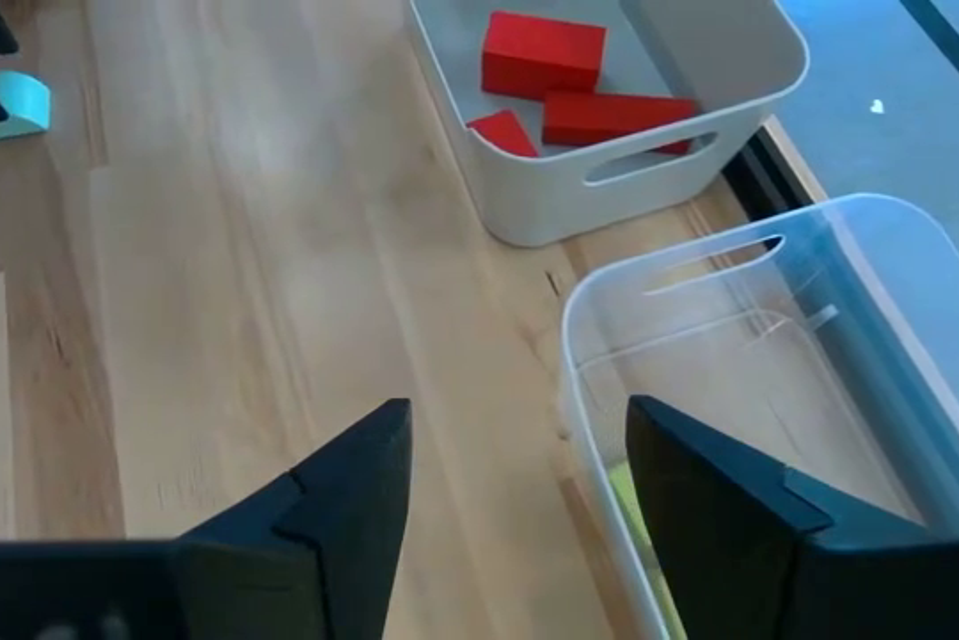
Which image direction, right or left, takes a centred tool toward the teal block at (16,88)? left
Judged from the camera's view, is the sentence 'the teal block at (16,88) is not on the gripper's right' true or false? true
